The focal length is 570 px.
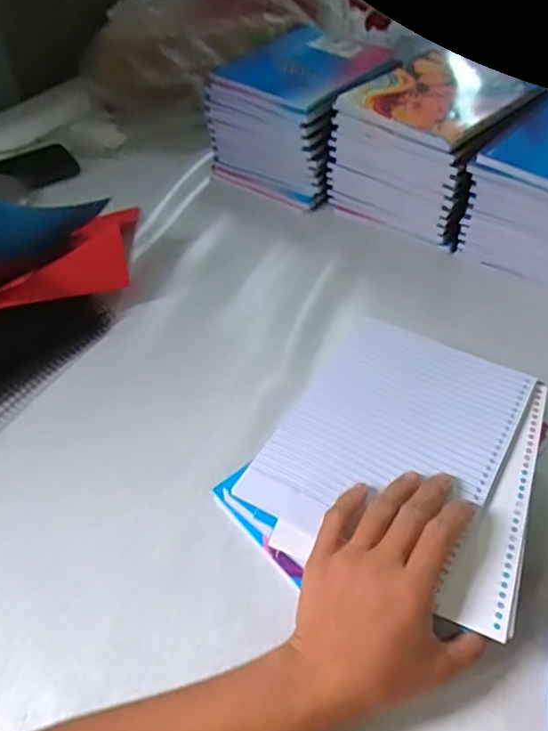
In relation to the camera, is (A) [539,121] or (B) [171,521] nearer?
(B) [171,521]

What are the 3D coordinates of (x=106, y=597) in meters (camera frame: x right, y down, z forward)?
(-0.115, 0.159, 0.392)

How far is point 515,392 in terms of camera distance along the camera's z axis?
1.403ft

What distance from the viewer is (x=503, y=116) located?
59.1 cm

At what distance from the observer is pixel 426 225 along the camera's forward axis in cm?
62.9

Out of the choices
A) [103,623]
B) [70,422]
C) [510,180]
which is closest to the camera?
[103,623]

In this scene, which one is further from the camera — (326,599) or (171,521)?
(171,521)

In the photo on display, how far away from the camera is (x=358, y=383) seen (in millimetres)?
441

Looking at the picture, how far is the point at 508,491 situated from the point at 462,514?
56 millimetres

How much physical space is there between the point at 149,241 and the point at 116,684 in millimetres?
444

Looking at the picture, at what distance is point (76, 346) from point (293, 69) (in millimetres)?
424

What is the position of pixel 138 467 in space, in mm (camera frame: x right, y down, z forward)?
(-109, 82, 460)

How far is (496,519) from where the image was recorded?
0.367m

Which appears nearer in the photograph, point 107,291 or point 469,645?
point 469,645

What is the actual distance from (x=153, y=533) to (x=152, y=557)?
0.72 inches

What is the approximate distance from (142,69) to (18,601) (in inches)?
26.36

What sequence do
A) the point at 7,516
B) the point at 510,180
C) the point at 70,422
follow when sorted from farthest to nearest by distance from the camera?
the point at 510,180 > the point at 70,422 > the point at 7,516

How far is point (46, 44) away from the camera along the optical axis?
3.292 feet

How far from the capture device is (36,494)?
1.434 feet

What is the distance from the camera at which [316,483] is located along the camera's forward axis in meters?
0.383

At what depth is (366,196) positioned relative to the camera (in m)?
0.667

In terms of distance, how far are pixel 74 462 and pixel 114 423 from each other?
4.7cm

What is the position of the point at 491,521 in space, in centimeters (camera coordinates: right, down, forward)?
(13.9, 10.0, 36.6)
